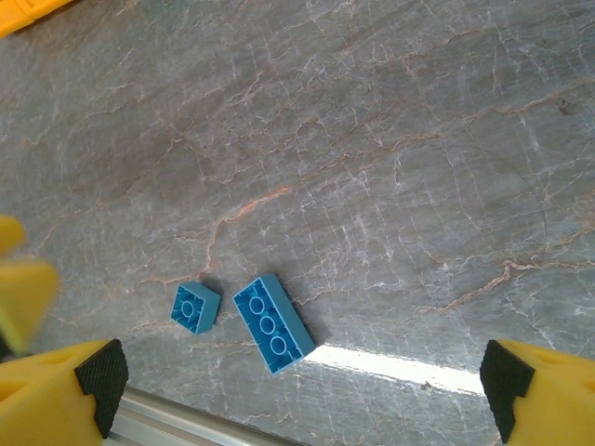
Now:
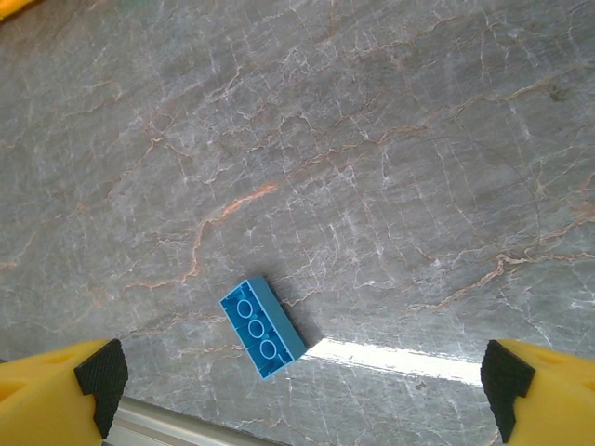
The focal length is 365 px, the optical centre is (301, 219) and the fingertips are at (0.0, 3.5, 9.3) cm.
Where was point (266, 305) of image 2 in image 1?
[277, 303]
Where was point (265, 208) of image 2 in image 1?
[279, 209]
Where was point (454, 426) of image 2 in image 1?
[457, 426]
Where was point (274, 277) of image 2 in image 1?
[286, 276]
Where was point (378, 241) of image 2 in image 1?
[389, 244]
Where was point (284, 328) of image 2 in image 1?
[295, 326]
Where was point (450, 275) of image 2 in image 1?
[457, 279]
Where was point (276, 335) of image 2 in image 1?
[287, 332]
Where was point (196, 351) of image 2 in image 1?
[207, 346]
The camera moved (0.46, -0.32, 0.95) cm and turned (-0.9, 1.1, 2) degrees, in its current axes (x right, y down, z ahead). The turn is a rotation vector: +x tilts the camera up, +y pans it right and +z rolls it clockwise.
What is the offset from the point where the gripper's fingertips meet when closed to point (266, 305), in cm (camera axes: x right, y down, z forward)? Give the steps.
In image 1: (277, 303)
Lens distortion: small
Corrected for the turn = (277, 303) rotated by (0.9, -1.1, -2) degrees = (273, 298)
Disparity in x = 273 - 266 = 7 px, too small to triangulate
Depth: about 24.8 cm
Right of the camera = (x - centre x) * depth / focal length = (266 - 301) * 24.8 / 365 = -2.4 cm
Down from the camera = (y - centre y) * depth / focal length = (305 - 219) * 24.8 / 365 = 5.8 cm
From the fingertips = (right, down, depth) - fingertips = (-2.4, 5.8, 24.8) - (0.0, 3.5, 9.3) = (-2.4, 2.3, 15.5) cm
Would the fingertips close on that exact spot? no
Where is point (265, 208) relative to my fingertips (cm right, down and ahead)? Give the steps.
In image 1: (279, 209)
Lens distortion: small
Corrected for the turn = (279, 209) rotated by (0.9, -1.1, -2) degrees = (272, 204)
Disparity in x = 272 - 265 = 7 px, too small to triangulate
Depth: about 27.1 cm
Right of the camera = (x - centre x) * depth / focal length = (265 - 301) * 27.1 / 365 = -2.7 cm
Down from the camera = (y - centre y) * depth / focal length = (208 - 219) * 27.1 / 365 = -0.8 cm
From the fingertips = (right, down, depth) - fingertips = (-2.7, -0.8, 27.1) - (0.0, 3.5, 9.3) = (-2.7, -4.3, 17.8) cm
Would the fingertips close on that exact spot? no
